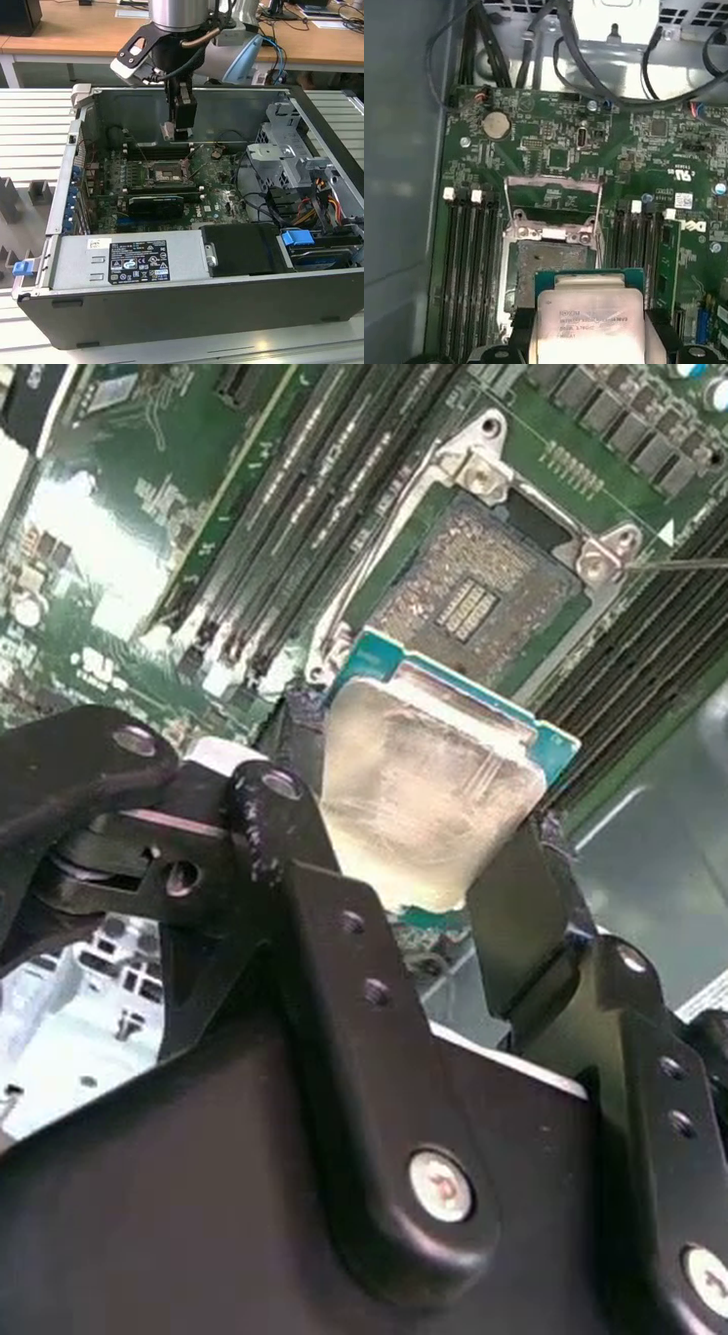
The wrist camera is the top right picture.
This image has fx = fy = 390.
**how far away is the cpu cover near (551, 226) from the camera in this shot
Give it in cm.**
It's 28.2 centimeters away.

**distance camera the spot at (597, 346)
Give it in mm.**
Looks like 153 millimeters.

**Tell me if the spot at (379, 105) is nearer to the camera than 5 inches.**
No.

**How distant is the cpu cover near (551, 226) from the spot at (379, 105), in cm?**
Roughly 13.8 centimeters in a straight line.

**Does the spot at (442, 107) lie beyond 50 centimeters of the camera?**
No.

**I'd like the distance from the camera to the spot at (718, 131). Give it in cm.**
Depth: 28.4 centimeters.

